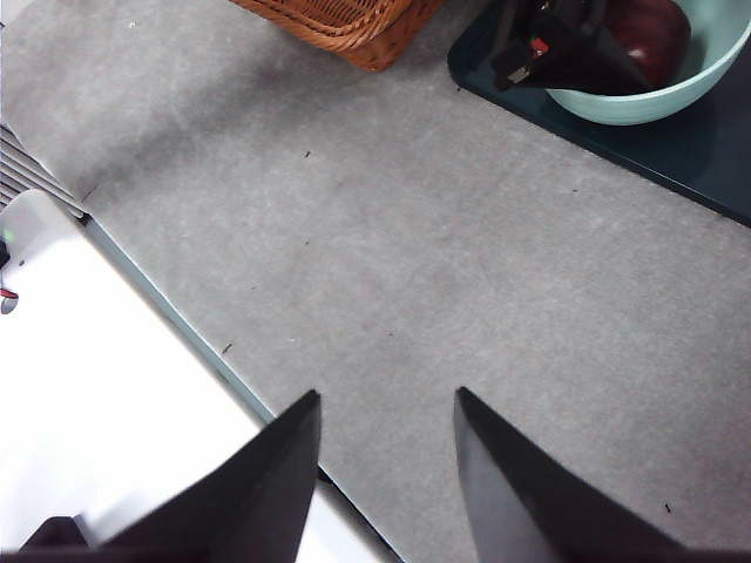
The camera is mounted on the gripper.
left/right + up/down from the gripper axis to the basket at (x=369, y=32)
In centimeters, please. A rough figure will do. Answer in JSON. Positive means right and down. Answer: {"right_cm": -1, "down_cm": -10}
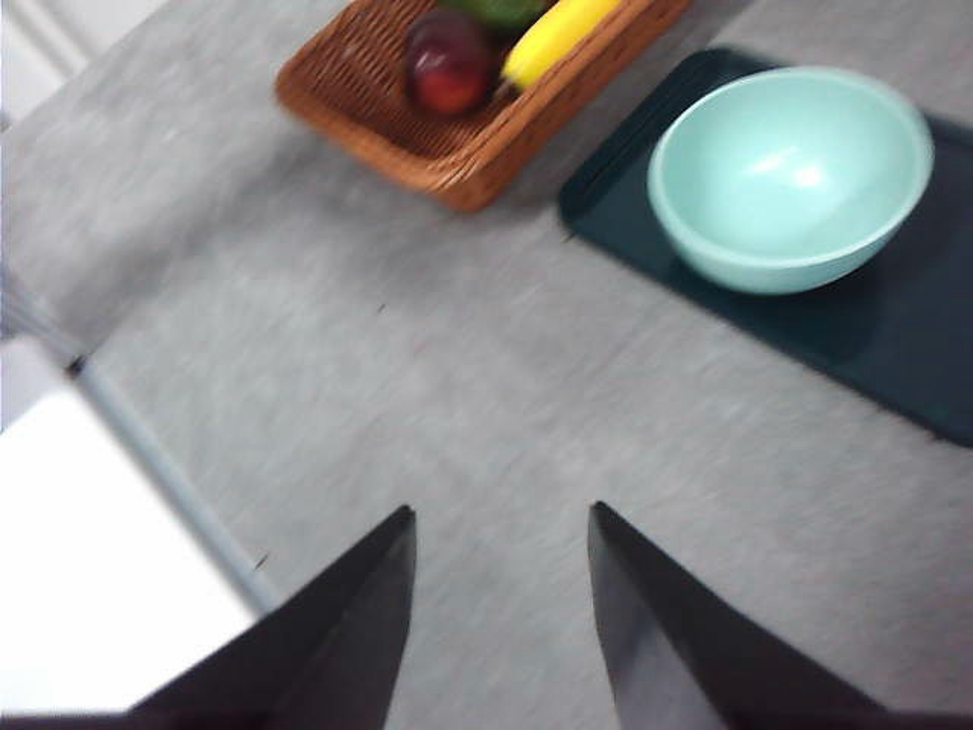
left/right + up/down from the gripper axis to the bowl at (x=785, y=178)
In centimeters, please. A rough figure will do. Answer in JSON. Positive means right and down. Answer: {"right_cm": 16, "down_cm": -3}
